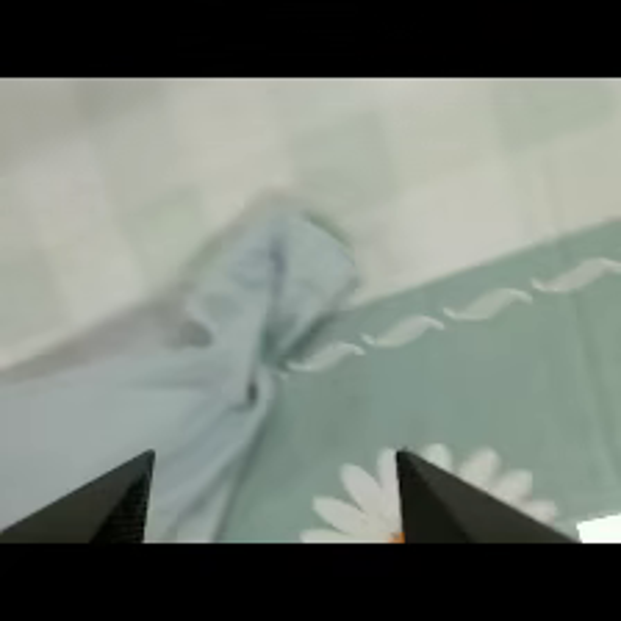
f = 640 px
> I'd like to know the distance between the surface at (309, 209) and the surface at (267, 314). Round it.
Roughly 5 centimeters in a straight line.
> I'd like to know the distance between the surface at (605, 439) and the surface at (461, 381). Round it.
Roughly 7 centimeters in a straight line.
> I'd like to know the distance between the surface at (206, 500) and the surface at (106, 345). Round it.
Roughly 10 centimeters in a straight line.
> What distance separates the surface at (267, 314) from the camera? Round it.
It's roughly 30 centimeters from the lens.
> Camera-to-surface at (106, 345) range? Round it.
Depth: 32 centimeters.
